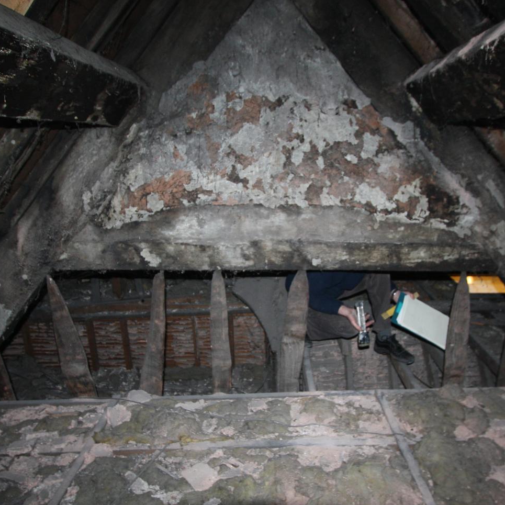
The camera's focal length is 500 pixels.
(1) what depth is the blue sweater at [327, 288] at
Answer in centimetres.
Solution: Around 234 cm
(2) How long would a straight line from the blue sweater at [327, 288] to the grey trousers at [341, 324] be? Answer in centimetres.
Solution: Around 20 cm
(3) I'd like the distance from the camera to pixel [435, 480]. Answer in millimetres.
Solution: Around 1262 mm
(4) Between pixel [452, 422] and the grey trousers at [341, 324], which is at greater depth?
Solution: The grey trousers at [341, 324]
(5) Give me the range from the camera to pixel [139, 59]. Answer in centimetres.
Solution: Around 164 cm
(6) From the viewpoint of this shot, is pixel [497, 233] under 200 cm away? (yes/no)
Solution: Yes
